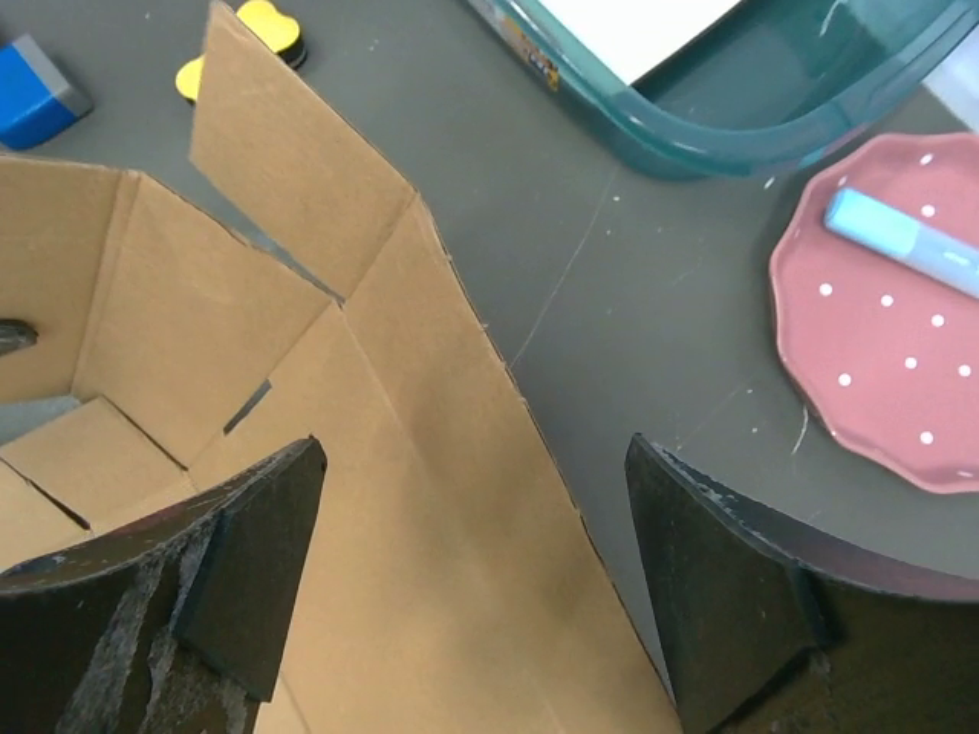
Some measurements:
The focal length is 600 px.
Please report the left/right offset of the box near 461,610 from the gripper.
Left: 5mm.

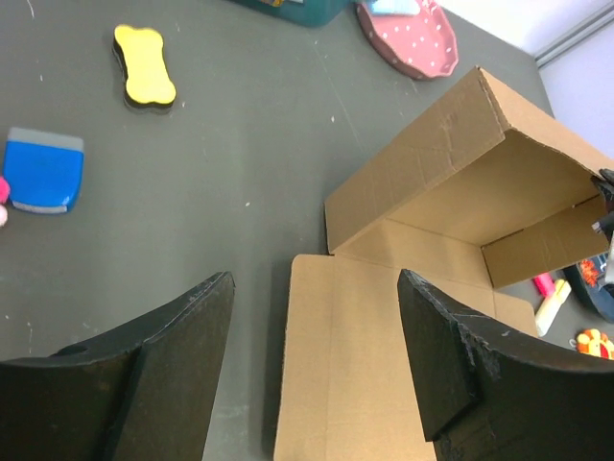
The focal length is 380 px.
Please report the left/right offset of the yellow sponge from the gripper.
Left: 148mm.

